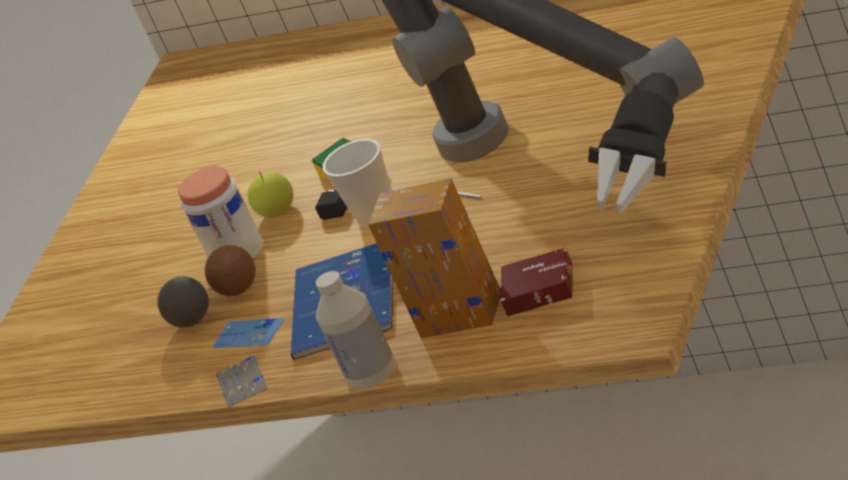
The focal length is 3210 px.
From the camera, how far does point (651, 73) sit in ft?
13.175

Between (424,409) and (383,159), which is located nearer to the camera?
(383,159)

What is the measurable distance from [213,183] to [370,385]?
0.443 metres

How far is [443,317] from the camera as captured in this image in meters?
3.906

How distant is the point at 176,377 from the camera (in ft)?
13.353

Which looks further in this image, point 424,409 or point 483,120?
point 424,409

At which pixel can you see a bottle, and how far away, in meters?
(353, 333), 3.845 meters

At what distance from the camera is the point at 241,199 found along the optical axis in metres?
4.212

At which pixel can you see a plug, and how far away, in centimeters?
[330,205], 423.4 centimeters

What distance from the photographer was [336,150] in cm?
419.6

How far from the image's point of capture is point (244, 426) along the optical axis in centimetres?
527.9

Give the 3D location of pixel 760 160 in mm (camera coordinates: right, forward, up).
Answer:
(486, 4641, 115)

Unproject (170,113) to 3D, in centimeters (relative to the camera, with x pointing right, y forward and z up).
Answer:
(-36.9, 466.8, 18.4)

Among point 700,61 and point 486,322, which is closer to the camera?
point 486,322

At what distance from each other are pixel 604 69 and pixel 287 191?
492 mm

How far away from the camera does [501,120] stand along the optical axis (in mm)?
4241

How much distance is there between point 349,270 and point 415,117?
36.0 cm

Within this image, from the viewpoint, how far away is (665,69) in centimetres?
401.9

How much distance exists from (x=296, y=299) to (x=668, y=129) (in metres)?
0.527
